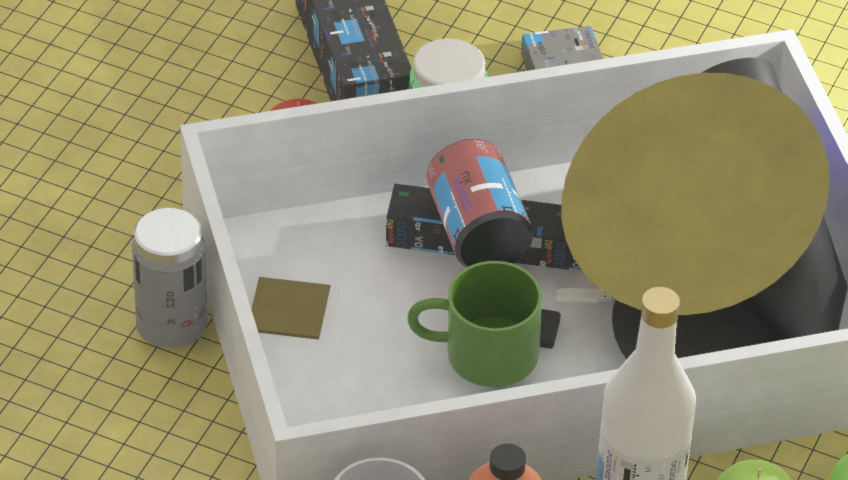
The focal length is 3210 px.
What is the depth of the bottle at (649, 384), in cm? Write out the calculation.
Real size ~ 7.0 cm
Opposite edges: (608, 381), (693, 389)
Apparent size = sqrt((693 - 608)**2 + (389 - 381)**2) = 85 px
Distance = focal length * real size / apparent size = 3210 * 7.0 / 85 = 264.4 cm
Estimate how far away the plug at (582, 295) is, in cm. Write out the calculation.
Real size ~ 4.9 cm
Opposite edges: (556, 295), (609, 295)
Apparent size = 609 - 556 = 53 px
Distance = focal length * real size / apparent size = 3210 * 4.9 / 53 = 296.8 cm
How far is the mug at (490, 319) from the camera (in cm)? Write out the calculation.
Real size ~ 10.7 cm
Opposite edges: (450, 360), (533, 277)
Apparent size = sqrt((533 - 450)**2 + (360 - 277)**2) = 117 px
Distance = focal length * real size / apparent size = 3210 * 10.7 / 117 = 293.6 cm
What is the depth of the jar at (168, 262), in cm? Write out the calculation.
Real size ~ 13.2 cm
Opposite edges: (167, 208), (171, 347)
Apparent size = sqrt((171 - 167)**2 + (347 - 208)**2) = 139 px
Distance = focal length * real size / apparent size = 3210 * 13.2 / 139 = 304.8 cm
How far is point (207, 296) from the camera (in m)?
2.970
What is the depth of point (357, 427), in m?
2.706
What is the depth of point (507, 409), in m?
2.740
